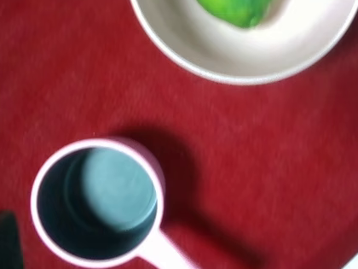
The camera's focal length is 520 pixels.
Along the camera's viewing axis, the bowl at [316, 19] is 361mm out.
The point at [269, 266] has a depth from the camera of 411mm.
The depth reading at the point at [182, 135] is 403mm.
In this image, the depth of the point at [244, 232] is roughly 409mm.
